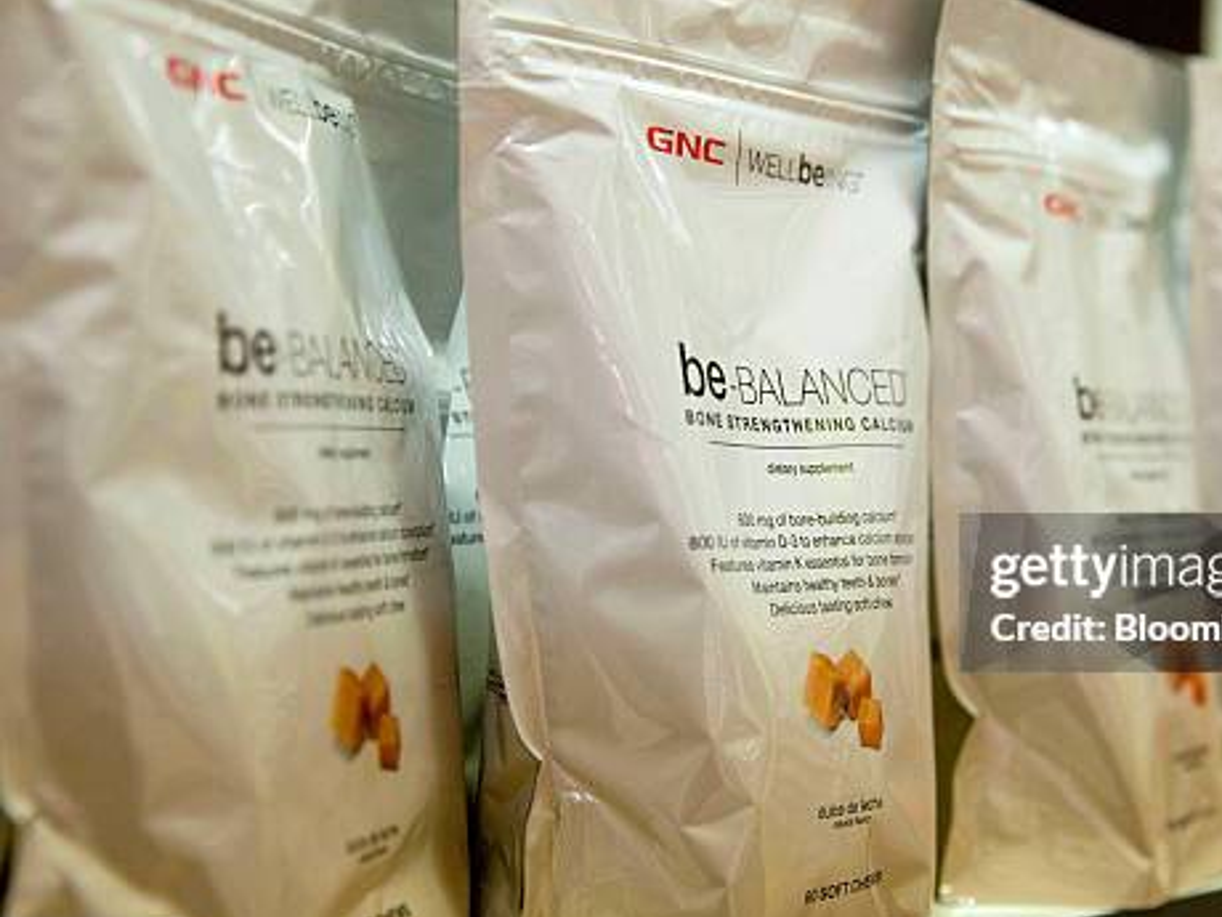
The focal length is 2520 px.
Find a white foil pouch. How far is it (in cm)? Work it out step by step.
Location: (1040, 445)
Edges: (1032, 6), (1087, 899)
Apparent size = sqrt((1087 - 1032)^2 + (899 - 6)^2) = 895 px
Real size: about 23.1 cm
Distance from the camera = focal length * real size / apparent size = 2520 * 23.1 / 895 = 65.0 cm
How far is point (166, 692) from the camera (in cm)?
51.3
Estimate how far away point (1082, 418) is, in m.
0.663
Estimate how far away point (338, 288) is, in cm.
56.1
